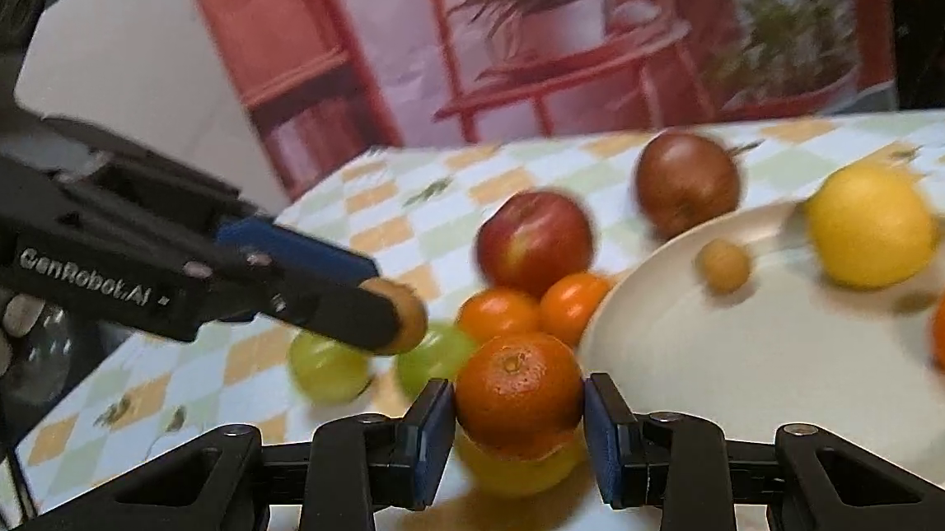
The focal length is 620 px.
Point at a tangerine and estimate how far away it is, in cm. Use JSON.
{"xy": [521, 385], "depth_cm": 14.4}
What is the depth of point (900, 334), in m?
0.225
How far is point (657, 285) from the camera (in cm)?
29.8
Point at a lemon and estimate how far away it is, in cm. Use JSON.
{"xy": [869, 222], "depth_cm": 23.4}
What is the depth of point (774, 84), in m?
1.073
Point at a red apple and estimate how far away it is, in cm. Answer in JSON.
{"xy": [535, 240], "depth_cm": 31.2}
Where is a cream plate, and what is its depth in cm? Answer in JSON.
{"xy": [792, 348], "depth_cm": 24.7}
